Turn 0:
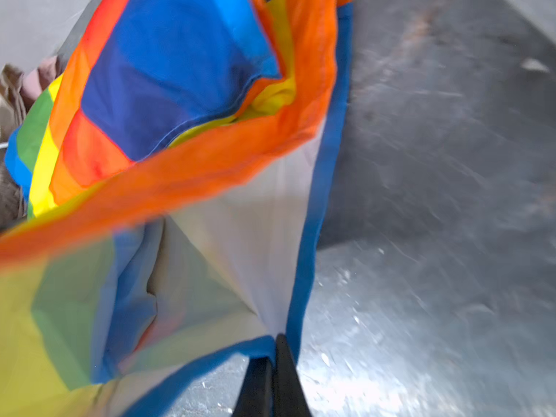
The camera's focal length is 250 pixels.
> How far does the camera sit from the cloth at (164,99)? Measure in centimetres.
19.6 centimeters
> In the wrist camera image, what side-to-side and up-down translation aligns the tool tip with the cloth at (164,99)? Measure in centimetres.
8.6 centimeters to the left; 6.9 centimeters up
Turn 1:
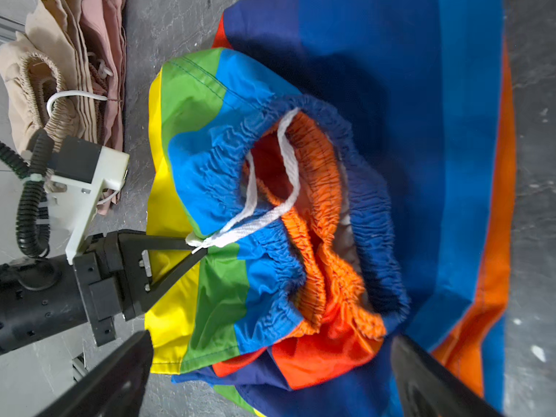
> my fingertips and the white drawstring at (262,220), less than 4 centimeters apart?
nope
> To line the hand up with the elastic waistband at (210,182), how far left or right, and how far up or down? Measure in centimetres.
3.2 centimeters to the left; 3.9 centimeters up
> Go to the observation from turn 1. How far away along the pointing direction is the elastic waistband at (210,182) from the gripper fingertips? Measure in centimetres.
5.7 centimeters
